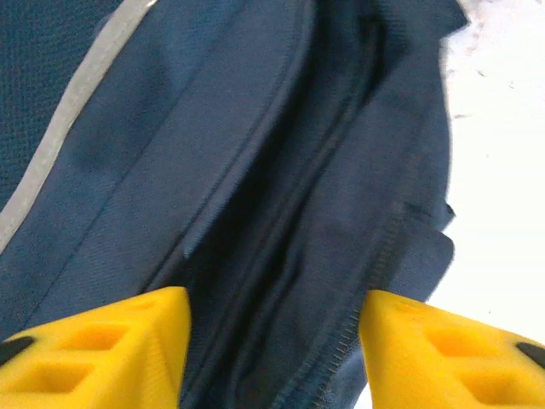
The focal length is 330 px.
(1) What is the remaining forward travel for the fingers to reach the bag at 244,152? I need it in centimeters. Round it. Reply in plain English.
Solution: Measured along the approach axis, the fingertips are short of the bag at 244,152 by 2cm.
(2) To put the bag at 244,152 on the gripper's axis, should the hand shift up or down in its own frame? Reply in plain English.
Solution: In gripper coordinates, the vertical direction toward the bag at 244,152 is up.
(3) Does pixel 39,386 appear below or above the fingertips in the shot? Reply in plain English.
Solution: In the shot, pixel 39,386 is below the fingertips.
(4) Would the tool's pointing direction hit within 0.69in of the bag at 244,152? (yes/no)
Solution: No
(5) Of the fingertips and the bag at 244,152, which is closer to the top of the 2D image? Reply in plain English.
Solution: The bag at 244,152 is nearer the top of the 2D image than the fingertips.
